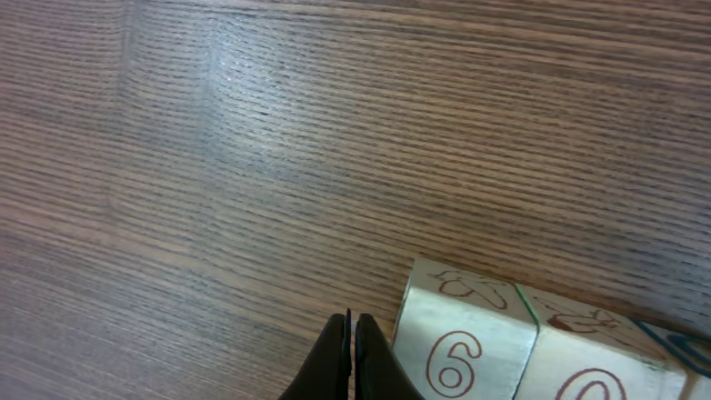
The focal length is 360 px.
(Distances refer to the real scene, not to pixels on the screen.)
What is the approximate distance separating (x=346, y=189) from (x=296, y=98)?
3.4 cm

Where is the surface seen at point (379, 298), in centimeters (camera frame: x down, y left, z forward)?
(3.3, -0.9, 12.0)

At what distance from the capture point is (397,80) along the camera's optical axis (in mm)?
111

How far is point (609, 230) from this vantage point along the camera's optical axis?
10.2 cm

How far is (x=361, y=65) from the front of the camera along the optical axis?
0.113m

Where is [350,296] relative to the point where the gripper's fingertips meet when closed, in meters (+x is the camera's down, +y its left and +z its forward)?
(-0.002, 0.000, 0.028)

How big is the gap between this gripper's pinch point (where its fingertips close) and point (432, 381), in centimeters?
2.3

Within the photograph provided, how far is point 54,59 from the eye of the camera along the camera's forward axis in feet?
0.454

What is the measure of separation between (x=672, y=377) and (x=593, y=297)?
3.1 cm

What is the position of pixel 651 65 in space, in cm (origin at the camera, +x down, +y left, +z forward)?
(-3.6, -8.0, 9.6)

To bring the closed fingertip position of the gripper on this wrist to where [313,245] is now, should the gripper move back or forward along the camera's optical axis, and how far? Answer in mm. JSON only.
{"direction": "forward", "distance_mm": 28}

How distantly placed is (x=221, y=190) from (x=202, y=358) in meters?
0.067

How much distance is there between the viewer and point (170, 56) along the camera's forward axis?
127mm

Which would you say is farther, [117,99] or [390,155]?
[117,99]

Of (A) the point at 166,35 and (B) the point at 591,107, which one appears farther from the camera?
(A) the point at 166,35

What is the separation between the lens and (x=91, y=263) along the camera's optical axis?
0.478ft

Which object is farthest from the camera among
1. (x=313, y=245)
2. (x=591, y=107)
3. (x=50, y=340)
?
(x=50, y=340)

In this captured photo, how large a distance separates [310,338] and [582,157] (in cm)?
10.4

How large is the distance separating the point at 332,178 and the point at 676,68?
9.9 cm

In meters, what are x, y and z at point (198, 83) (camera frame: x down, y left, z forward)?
(-0.040, 0.054, 0.126)

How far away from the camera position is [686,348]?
89mm

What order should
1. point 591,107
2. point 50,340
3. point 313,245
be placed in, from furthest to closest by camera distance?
1. point 50,340
2. point 313,245
3. point 591,107

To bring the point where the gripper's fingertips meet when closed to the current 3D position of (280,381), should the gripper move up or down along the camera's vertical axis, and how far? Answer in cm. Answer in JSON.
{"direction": "down", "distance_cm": 3.3}

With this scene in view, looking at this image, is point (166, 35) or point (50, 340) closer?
point (166, 35)

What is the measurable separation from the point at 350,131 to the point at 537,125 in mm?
55

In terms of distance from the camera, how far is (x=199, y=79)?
0.126m

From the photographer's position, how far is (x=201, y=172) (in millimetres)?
130
